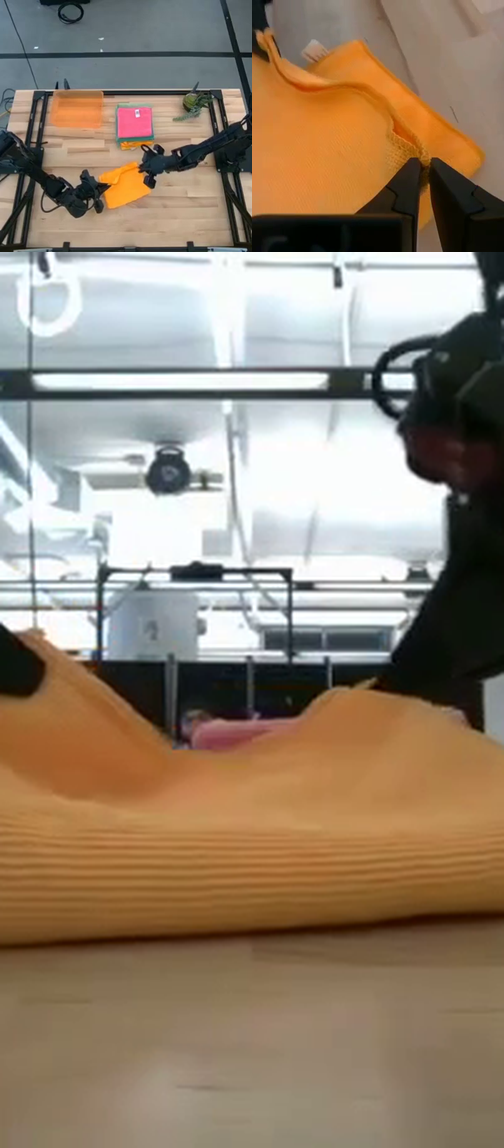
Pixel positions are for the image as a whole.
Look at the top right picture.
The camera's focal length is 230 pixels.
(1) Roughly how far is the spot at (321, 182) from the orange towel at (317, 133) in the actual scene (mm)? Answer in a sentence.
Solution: Between the spot at (321, 182) and the orange towel at (317, 133), the distance is 35 mm.
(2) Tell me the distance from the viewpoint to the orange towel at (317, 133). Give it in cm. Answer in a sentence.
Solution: The range from the camera to the orange towel at (317, 133) is 16.7 cm.
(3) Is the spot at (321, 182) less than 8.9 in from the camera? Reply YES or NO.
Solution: YES
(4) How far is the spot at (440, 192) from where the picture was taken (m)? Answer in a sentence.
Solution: The camera sees the spot at (440, 192) at a depth of 0.084 m.
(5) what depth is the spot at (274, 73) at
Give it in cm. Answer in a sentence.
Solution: The spot at (274, 73) lies at roughly 18.7 cm from the camera.
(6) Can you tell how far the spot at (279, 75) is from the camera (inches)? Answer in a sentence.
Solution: The camera is separated from the spot at (279, 75) by 7.2 in.
